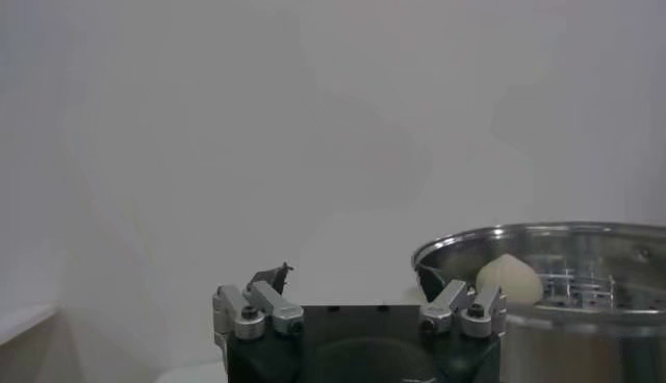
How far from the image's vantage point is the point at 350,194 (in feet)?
2.193

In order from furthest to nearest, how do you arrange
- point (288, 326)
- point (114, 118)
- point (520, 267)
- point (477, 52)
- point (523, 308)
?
1. point (477, 52)
2. point (114, 118)
3. point (520, 267)
4. point (523, 308)
5. point (288, 326)

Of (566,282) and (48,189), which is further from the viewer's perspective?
(48,189)

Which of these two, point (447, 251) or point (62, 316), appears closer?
point (447, 251)

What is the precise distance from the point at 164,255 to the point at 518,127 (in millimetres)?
743

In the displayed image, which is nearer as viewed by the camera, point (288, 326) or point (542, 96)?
point (288, 326)

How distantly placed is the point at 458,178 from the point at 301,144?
32.2 centimetres

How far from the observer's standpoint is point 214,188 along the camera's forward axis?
2.100 ft

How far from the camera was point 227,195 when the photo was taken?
2.111 ft

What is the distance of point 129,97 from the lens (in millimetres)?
609

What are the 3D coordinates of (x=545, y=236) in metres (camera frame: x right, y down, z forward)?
(0.278, 0.058, 0.448)

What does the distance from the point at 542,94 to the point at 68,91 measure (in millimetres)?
903

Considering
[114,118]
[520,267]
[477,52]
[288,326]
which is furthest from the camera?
[477,52]

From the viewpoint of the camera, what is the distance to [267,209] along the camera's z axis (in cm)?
65.4

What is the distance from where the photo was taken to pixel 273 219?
0.656m

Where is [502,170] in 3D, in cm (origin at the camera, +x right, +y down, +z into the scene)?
(34.4, -4.7, 70.1)

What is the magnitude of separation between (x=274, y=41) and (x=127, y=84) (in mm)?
274

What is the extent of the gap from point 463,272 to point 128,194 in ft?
1.921

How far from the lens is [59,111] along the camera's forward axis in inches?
23.61

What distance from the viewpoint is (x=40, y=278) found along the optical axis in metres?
0.625

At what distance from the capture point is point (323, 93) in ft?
2.112

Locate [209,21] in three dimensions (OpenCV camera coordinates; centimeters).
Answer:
(-22.4, -30.7, 60.8)

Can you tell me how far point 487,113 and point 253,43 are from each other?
0.474 metres
